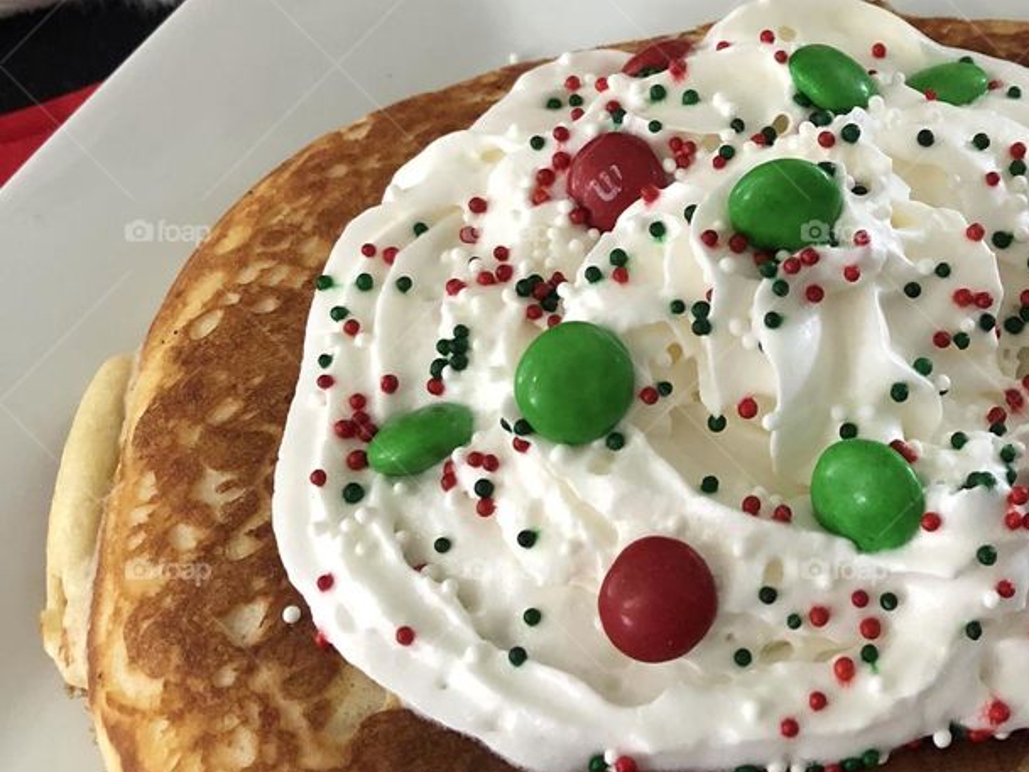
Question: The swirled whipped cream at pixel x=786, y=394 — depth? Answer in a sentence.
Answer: The camera is 35.0 cm from the swirled whipped cream at pixel x=786, y=394.

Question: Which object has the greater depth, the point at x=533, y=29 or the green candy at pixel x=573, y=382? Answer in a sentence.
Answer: The point at x=533, y=29 sits farther back.

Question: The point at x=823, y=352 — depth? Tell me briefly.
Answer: Approximately 35.5 cm.

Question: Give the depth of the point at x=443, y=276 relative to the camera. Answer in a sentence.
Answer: It's 37.4 cm away.

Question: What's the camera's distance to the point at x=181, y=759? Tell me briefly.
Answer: Maybe 34.4 cm.

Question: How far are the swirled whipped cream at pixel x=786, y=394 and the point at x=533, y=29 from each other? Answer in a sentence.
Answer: It's about 12.9 cm.

